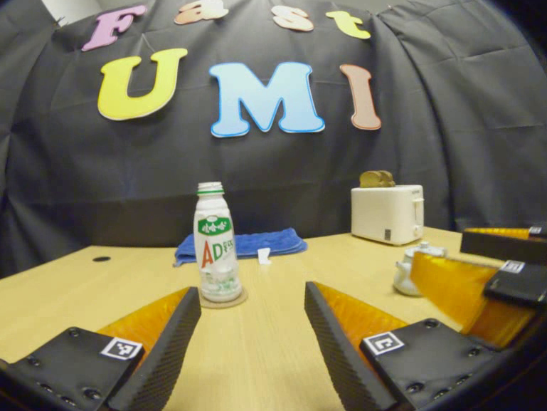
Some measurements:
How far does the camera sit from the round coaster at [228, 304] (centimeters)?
34.3

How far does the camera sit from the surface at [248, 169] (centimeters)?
68.9

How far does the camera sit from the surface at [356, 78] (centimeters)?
73.6

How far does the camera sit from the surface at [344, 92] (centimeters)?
72.4

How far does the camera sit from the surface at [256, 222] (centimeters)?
71.6

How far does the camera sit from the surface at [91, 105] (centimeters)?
55.6

